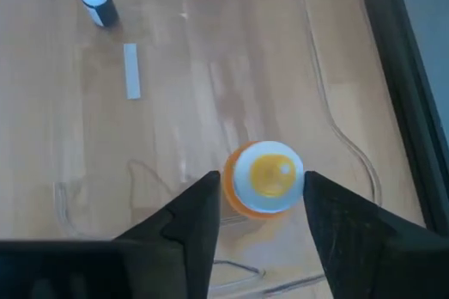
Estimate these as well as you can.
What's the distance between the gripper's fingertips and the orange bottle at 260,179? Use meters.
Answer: 0.009 meters
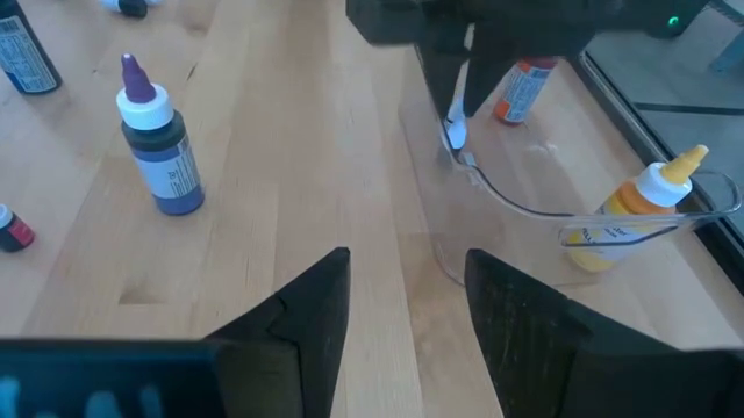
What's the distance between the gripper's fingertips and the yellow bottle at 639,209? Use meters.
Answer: 0.218 meters
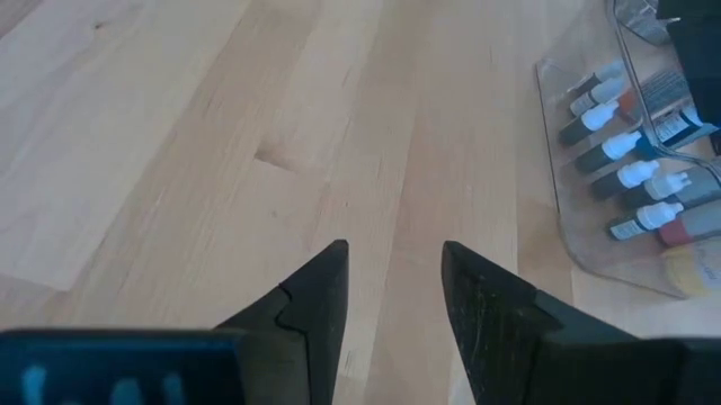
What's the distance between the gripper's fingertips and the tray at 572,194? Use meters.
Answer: 0.253 meters
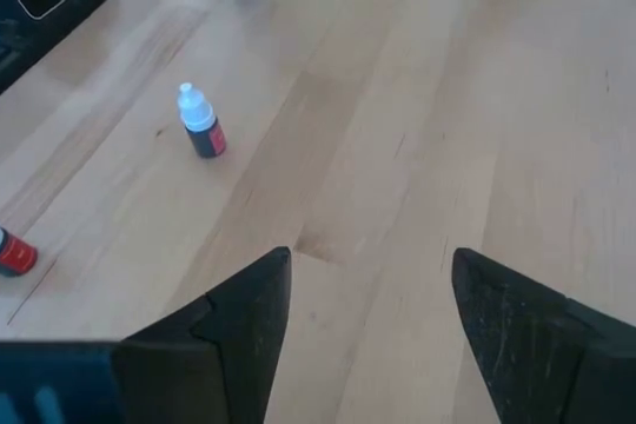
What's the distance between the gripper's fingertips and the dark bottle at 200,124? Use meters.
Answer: 0.142 meters
